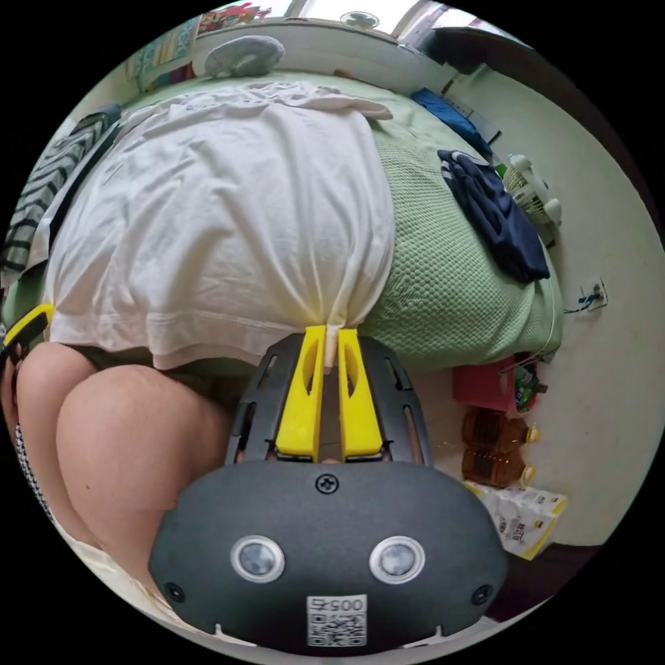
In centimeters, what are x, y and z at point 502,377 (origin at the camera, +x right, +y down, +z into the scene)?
(58.0, 14.3, 50.7)

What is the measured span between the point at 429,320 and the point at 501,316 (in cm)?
14.7

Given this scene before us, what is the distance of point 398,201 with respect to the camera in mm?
188

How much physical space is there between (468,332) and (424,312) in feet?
0.280

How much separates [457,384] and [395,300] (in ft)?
2.562

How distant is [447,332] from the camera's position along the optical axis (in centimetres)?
21.1

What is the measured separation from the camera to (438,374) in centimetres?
75.5

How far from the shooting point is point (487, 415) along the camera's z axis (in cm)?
65.1

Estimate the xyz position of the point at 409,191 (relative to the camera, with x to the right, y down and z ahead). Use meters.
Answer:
(0.099, -0.188, 0.202)

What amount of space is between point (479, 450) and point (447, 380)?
1.252 feet

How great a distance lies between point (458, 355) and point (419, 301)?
0.360 feet

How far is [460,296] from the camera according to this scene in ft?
0.656

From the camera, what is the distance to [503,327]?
235 millimetres

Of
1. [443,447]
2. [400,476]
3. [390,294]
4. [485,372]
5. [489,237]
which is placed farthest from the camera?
[443,447]

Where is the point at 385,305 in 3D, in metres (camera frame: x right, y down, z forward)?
(0.049, -0.029, 0.178)

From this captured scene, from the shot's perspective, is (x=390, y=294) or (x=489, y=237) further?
(x=489, y=237)

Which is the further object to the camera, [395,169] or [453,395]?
[453,395]

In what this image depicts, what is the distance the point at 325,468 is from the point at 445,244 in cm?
25.5

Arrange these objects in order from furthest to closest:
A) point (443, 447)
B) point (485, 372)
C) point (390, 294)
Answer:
point (443, 447)
point (485, 372)
point (390, 294)

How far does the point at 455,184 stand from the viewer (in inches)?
9.04

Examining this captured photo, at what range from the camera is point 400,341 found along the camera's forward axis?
19.9 centimetres

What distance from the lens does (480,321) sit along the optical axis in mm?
217

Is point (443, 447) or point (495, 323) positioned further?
point (443, 447)
